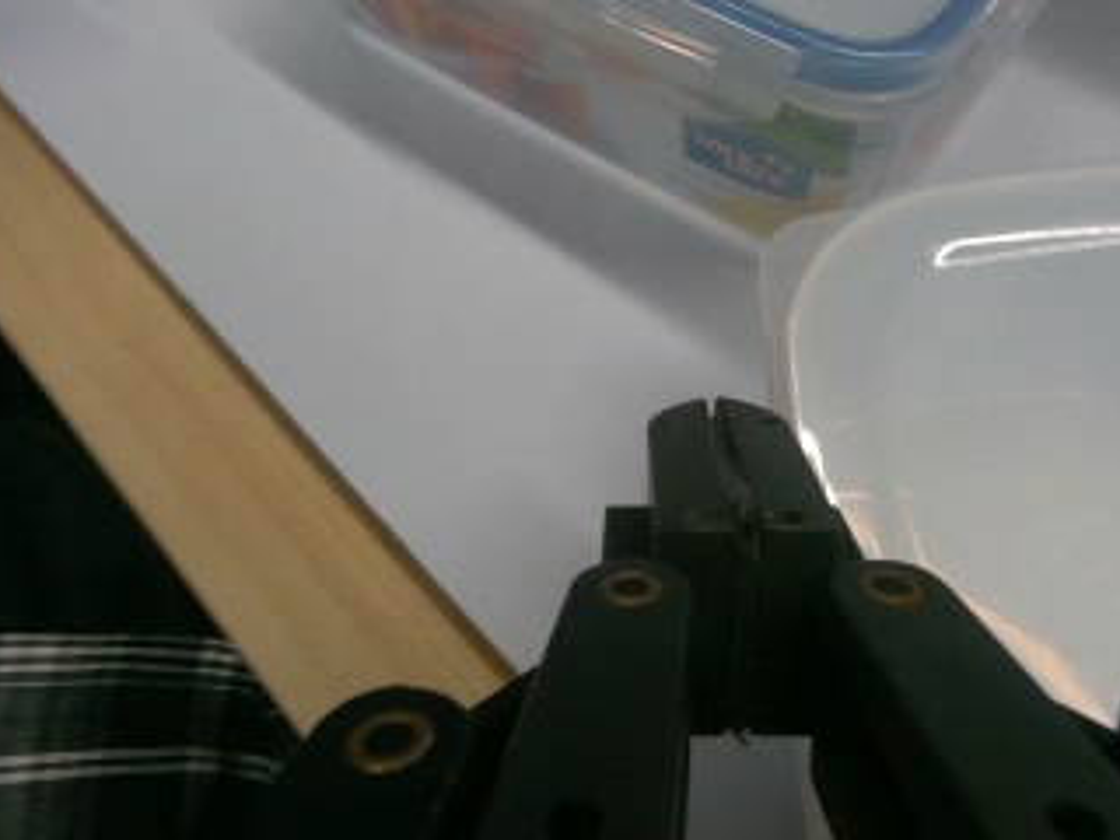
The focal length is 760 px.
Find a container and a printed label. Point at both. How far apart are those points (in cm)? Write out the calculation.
Container: at (775, 106), depth ~ 14.1 cm
Printed label: at (726, 148), depth ~ 16.4 cm
Gap in the image plane ~ 0.7 cm
Depth gap = 16.4 - 14.1 = 2.3 cm
Distance = sqrt(gap in the image plane**2 + depth gap**2) = sqrt(0.7**2 + 2.3**2) = 2.4 cm
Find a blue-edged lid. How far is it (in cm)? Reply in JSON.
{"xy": [873, 43], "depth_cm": 12.6}
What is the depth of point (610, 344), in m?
0.185
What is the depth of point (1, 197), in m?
0.218
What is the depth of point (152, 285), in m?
0.203
